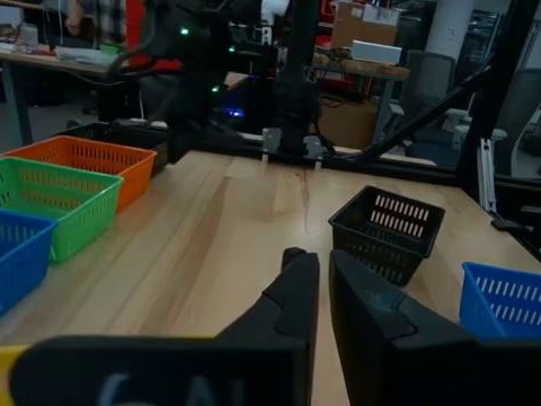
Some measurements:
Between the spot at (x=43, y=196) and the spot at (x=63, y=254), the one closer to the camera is the spot at (x=63, y=254).
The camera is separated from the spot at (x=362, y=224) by 539 mm.
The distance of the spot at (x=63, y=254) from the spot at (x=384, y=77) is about 2273 mm.
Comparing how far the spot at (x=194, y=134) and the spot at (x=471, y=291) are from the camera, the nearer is the spot at (x=471, y=291).
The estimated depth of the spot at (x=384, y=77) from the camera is 2275 mm.
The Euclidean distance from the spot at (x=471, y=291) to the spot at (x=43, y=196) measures 531 mm.
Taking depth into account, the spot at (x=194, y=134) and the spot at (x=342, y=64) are 2018 mm apart.
